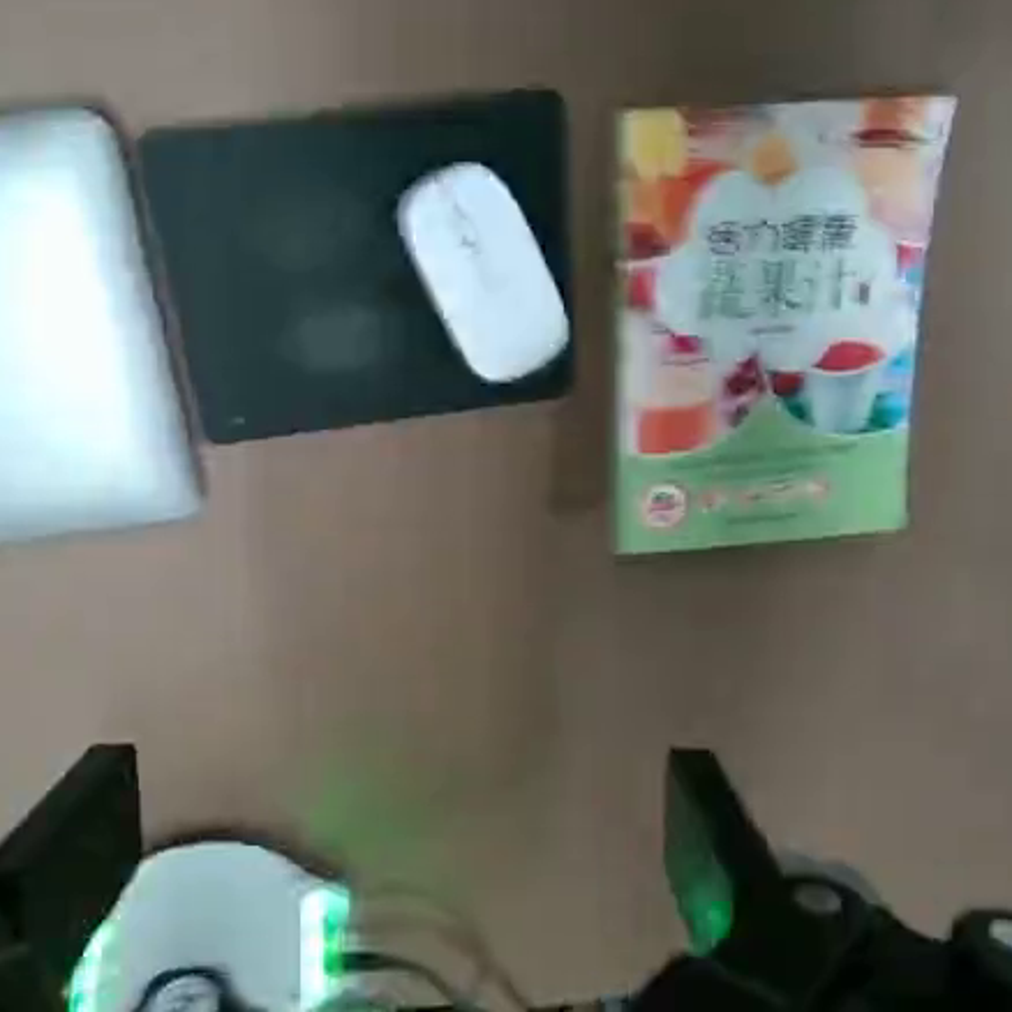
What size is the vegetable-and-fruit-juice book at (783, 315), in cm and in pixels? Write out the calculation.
True size ≈ 24.3 cm
Opposite edges: (780, 539), (786, 105)
Size in the image = √((786 - 780)² + (539 - 105)²) = 434 px
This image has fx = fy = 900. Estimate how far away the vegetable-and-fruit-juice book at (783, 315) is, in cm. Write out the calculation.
Distance from the camera = focal length · true size / size in the image = 900 · 24.3 / 434 = 50.4 cm
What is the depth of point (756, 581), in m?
0.591
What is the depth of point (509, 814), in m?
0.643
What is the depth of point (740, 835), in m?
0.111
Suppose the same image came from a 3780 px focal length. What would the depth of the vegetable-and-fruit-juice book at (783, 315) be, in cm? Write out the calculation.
Distance from the camera = focal length · true size / size in the image = 3780 · 24.3 / 434 = 211.6 cm
